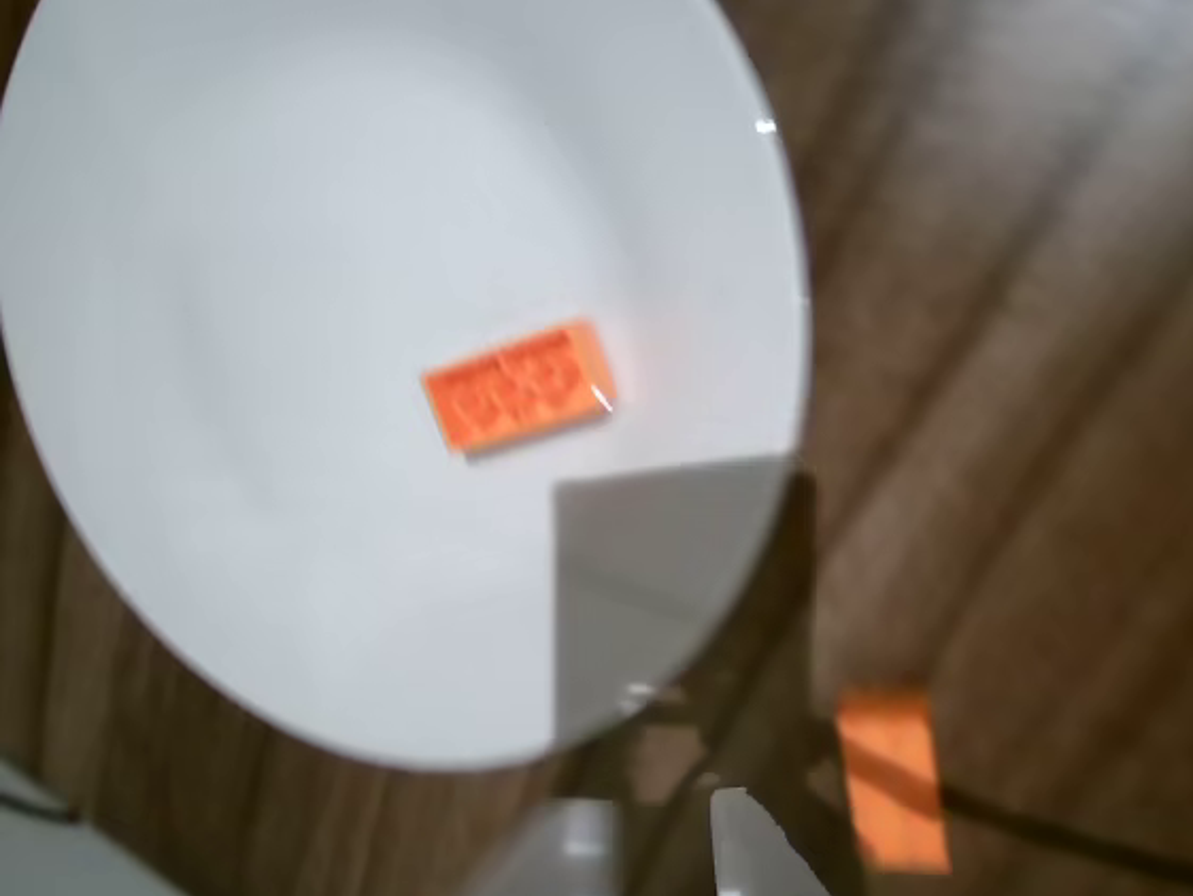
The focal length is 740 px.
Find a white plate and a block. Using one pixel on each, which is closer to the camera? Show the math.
White plate: pixel (286, 201), depth ≈ 17.0 cm
Block: pixel (526, 388), depth ≈ 14.9 cm
Comparison: 14.9 < 17.0
Answer: block
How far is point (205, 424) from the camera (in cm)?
19.5
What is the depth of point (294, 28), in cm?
15.4
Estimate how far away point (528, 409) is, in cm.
15.0
